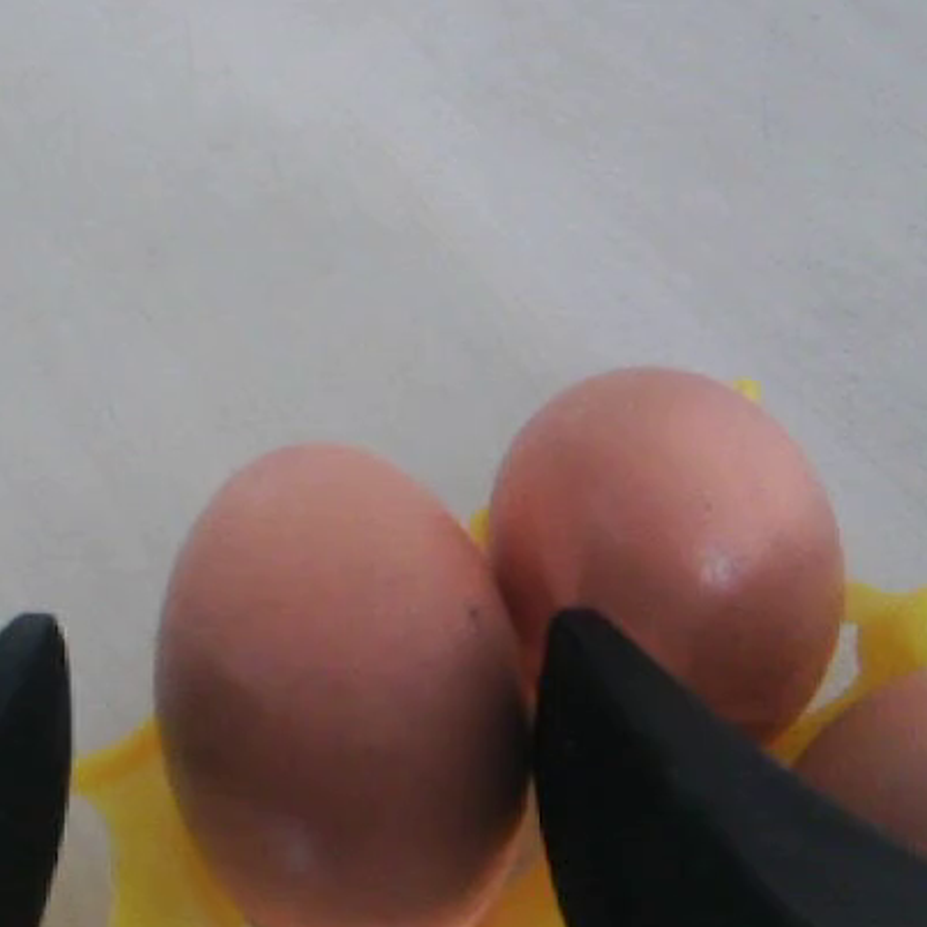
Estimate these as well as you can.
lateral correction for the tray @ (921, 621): 10.1 cm to the right
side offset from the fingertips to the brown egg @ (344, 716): 0.4 cm to the right
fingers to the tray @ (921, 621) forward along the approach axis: 5.9 cm
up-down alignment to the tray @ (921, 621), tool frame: 2.9 cm down
